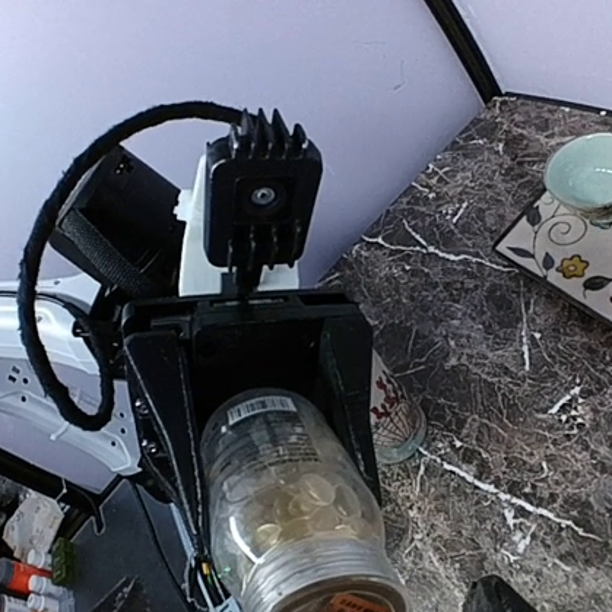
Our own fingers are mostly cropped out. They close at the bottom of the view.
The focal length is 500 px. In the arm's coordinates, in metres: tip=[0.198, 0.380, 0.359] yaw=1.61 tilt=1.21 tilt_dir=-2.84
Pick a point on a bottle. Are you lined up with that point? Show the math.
Bottle: at (295, 517)
Spot straight below the gripper: (332, 609)
Error right in the picture ≈ -0.011 m
Error up in the picture ≈ 0.024 m
Picture right, in the arm's axes = (cos(yaw), sin(yaw)) = (cos(1.61), sin(1.61)) = (-0.039, 0.999)
Picture up, in the arm's axes = (-sin(yaw), cos(yaw)) = (-0.999, -0.039)
Move = error right × picture right + error up × picture up = -0.011 × (-0.039, 0.999) + 0.024 × (-0.999, -0.039) = (-0.024, -0.012) m
New position = tip + move = (0.198, 0.380) + (-0.024, -0.012) = (0.174, 0.368) m
Distance to move = √((-0.024)² + (-0.012)²) = 0.027 m
Lined up (within 0.02 m)? 0.027 ≥ 0.02, so no
